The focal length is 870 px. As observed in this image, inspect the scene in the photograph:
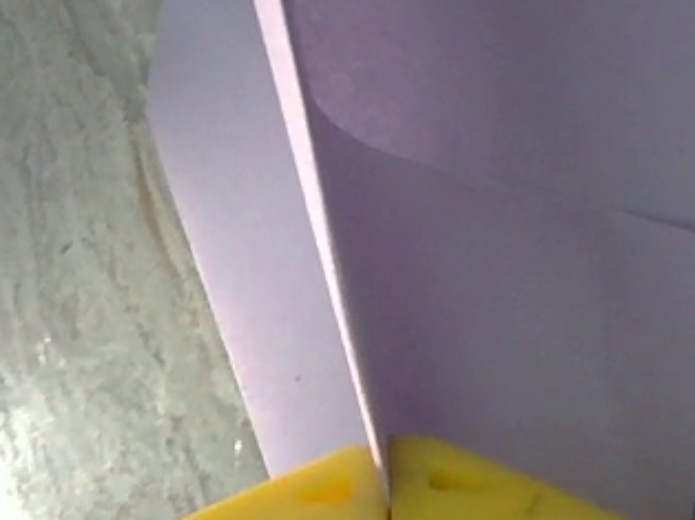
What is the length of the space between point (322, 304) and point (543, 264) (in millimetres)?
35

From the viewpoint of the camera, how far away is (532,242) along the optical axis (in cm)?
9.8

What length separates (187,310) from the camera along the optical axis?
138mm

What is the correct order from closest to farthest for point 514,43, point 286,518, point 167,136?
1. point 286,518
2. point 514,43
3. point 167,136

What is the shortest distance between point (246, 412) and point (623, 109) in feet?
0.23

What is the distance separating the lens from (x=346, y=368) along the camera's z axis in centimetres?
11.8

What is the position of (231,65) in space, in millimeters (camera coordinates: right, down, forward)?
(-18, -30, 132)

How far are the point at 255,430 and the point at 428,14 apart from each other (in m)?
0.06

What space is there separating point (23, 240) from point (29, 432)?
36mm

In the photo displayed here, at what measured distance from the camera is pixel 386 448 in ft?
0.30

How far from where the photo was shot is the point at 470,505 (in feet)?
0.26

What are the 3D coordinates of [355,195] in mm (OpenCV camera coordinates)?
(1, -8, 109)

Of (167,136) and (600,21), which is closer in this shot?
(600,21)

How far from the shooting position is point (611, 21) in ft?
0.30

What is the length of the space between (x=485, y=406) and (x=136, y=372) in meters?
0.07

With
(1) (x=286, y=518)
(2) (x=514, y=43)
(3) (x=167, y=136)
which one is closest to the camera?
(1) (x=286, y=518)

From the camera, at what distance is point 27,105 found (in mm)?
169

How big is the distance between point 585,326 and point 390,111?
0.116 ft

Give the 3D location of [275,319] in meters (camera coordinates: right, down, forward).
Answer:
(-0.010, 0.008, 0.126)

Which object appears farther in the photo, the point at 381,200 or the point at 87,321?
the point at 87,321

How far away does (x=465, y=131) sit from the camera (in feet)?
0.34

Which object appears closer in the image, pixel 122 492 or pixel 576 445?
pixel 576 445

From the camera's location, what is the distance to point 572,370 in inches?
3.77
